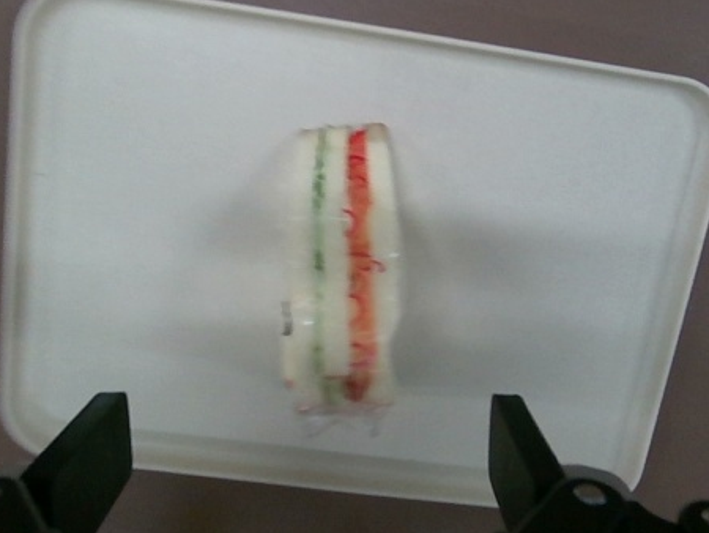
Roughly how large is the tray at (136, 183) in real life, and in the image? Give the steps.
Real span ~ 39.1 cm
Edges: (5, 207), (683, 316)
Span in the image = sqrt((683 - 5)**2 + (316 - 207)**2) = 687 px
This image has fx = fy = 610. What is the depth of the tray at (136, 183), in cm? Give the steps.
Depth = focal length * real span / span in the image = 610 * 39.1 / 687 = 34.7 cm
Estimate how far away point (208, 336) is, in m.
0.35
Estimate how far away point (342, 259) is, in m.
0.26
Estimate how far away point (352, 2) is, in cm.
32.0
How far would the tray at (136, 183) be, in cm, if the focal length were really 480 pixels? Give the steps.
Depth = focal length * real span / span in the image = 480 * 39.1 / 687 = 27.3 cm
